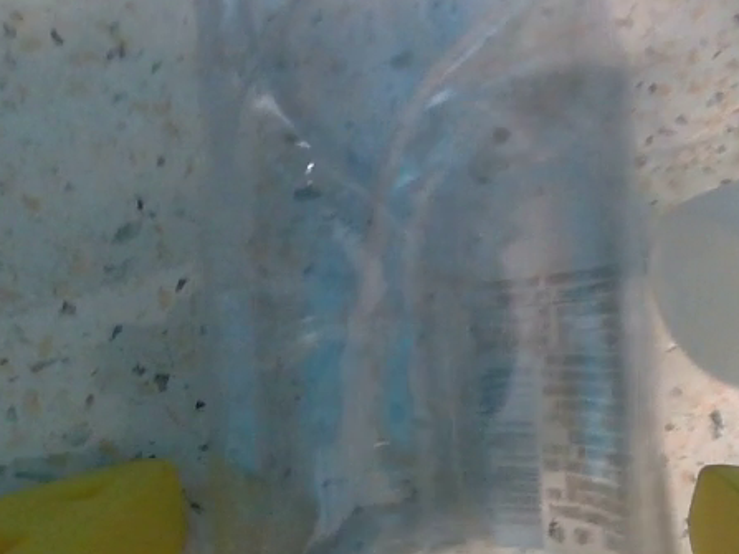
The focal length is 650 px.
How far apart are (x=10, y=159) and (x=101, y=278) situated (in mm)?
22

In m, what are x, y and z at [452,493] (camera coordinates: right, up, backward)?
(0.014, -0.037, -0.111)

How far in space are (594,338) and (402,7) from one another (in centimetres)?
7.2

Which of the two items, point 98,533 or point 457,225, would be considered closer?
point 98,533

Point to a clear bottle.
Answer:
(412, 242)

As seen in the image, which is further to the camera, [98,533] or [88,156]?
[88,156]

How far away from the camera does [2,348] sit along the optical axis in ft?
0.322

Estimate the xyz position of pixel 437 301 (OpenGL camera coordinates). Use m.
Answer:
(0.012, -0.004, -0.114)

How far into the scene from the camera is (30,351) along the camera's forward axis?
9.9 centimetres

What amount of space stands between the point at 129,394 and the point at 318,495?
0.033 meters

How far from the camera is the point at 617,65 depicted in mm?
128

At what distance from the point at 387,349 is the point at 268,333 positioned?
0.020 metres

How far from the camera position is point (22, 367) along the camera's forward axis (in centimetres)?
9.9

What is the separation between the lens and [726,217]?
8.9 centimetres

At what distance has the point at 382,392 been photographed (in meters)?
0.110

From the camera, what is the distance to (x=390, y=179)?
11.4 centimetres

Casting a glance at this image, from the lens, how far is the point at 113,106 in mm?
105

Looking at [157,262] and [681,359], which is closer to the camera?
[157,262]
